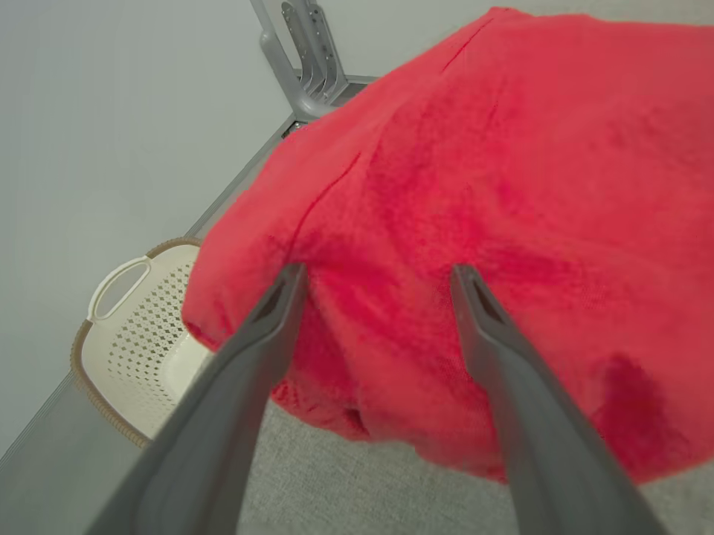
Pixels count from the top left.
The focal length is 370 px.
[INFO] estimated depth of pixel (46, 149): 416 millimeters.
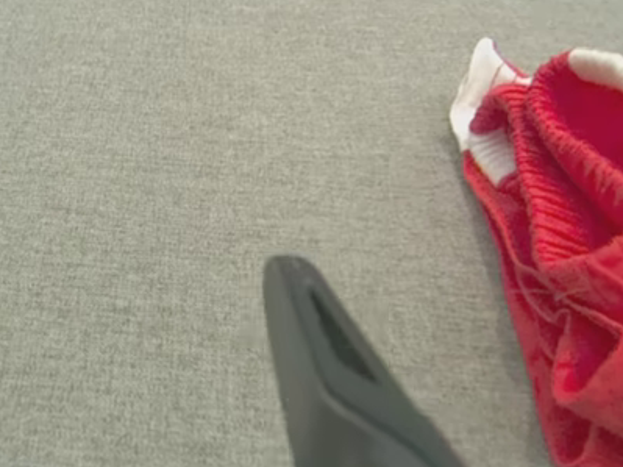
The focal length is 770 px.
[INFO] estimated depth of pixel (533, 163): 220 millimeters.
